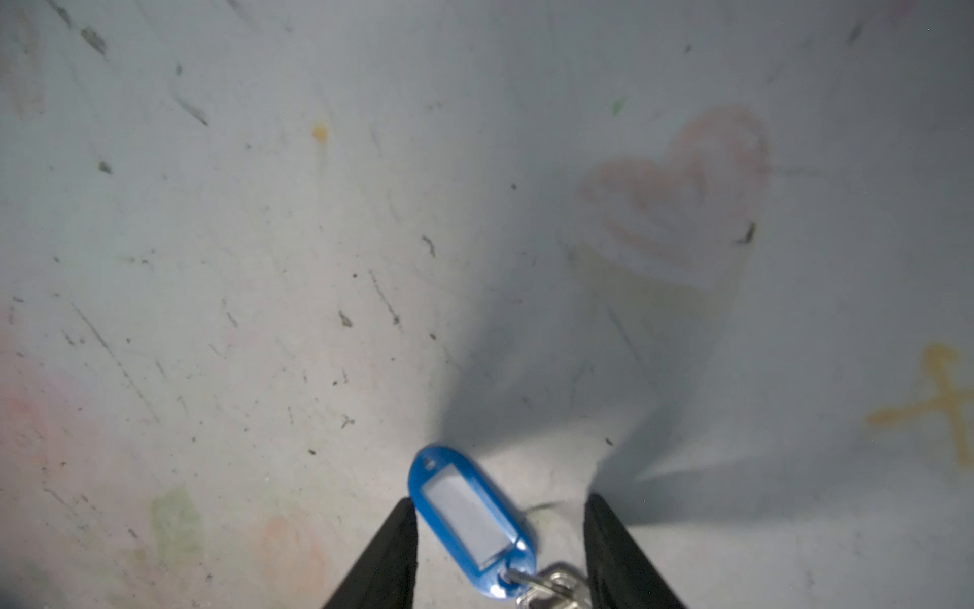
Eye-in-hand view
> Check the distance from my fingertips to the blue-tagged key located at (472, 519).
16 millimeters
